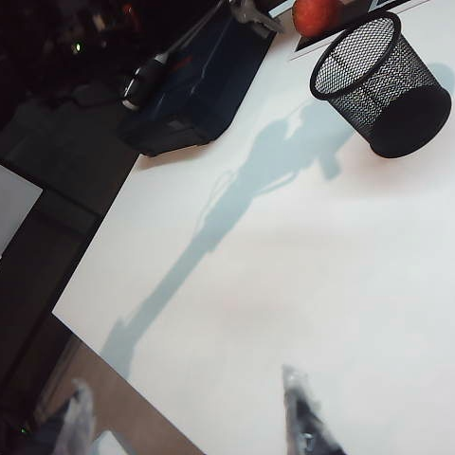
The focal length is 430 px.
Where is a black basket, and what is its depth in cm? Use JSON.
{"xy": [373, 78], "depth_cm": 35.4}
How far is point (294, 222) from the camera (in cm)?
48.6
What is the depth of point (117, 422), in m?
1.991
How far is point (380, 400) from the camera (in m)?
0.309
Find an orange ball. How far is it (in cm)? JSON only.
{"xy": [314, 16], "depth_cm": 64.9}
